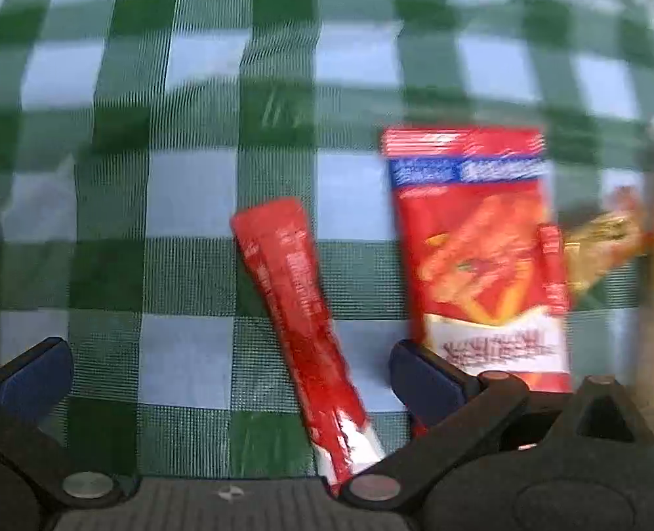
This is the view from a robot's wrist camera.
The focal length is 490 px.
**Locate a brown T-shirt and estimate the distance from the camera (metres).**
Not in the image

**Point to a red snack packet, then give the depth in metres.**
column 485, row 246, 0.163 m

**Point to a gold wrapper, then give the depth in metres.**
column 599, row 240, 0.170 m

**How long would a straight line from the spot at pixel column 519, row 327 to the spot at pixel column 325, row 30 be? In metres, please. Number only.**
0.132

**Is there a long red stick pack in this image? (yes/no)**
Yes

